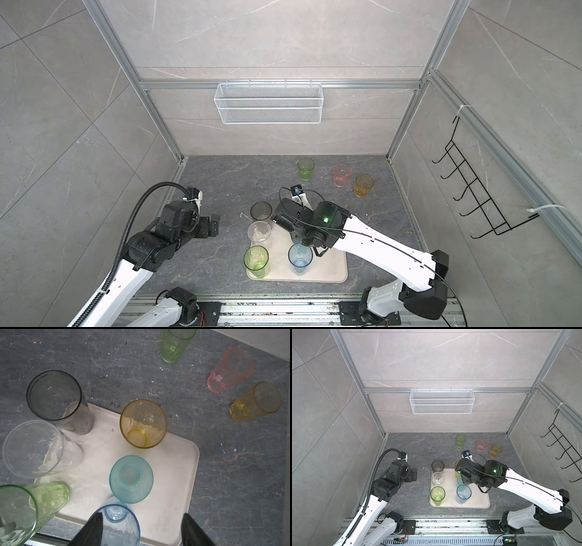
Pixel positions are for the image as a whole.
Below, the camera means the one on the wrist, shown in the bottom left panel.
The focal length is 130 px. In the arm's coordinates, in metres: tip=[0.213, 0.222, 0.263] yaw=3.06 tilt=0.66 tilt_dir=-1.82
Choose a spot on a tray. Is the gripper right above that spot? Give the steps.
Tray: at (175, 479)
Spot straight below the gripper: (131, 490)
Offset right in the picture ≈ 0.129 m
Offset up in the picture ≈ 0.010 m
Picture right, in the arm's axes = (cos(yaw), sin(yaw)) = (cos(3.06), sin(3.06)) = (-0.997, 0.082)
Picture up, in the arm's axes = (-sin(yaw), cos(yaw)) = (-0.082, -0.997)
Move = offset right × picture right + offset up × picture up = 0.129 × (-0.997, 0.082) + 0.010 × (-0.082, -0.997) = (-0.129, 0.001) m
Target = tip + move = (0.213, 0.222) + (-0.129, 0.001) = (0.084, 0.223) m
Length of the move = √((-0.129)² + 0.001²) = 0.129 m
Lined up (within 0.02 m)? 0.129 ≥ 0.02, so no
